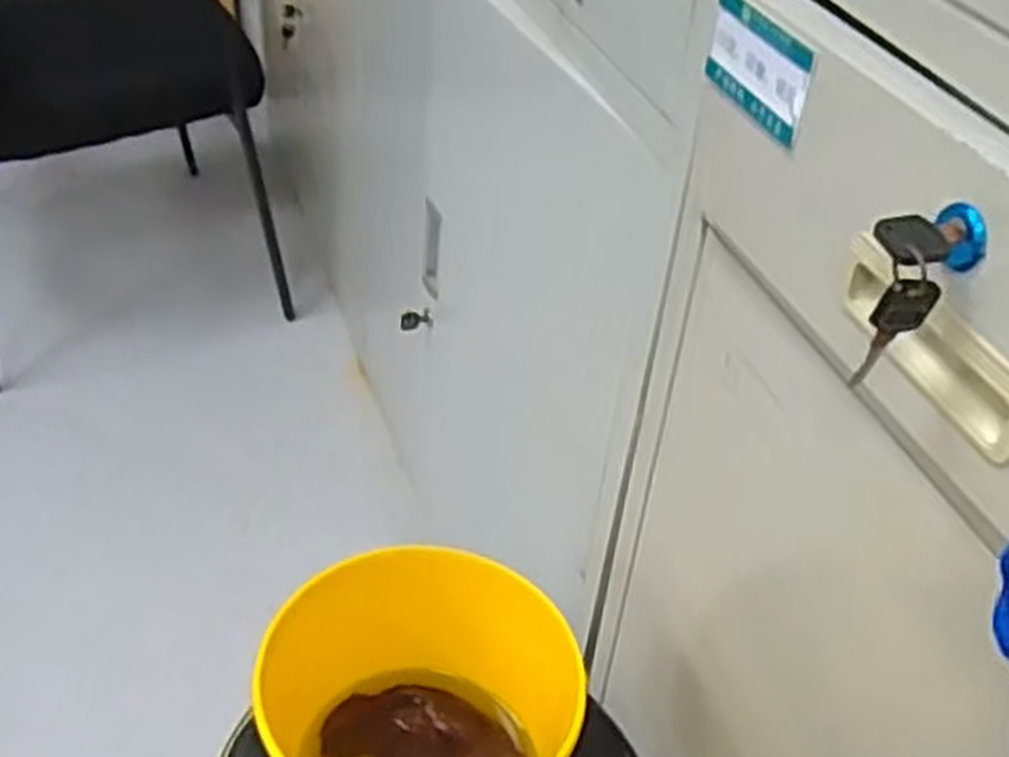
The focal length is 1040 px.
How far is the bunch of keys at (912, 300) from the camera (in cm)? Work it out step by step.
Endpoints: (888, 217), (860, 384)
Physical size ~ 6.1 cm
Size in the image = sqrt((888 - 860)**2 + (384 - 217)**2) = 169 px
Depth = focal length * physical size / size in the image = 1040 * 6.1 / 169 = 37.5 cm
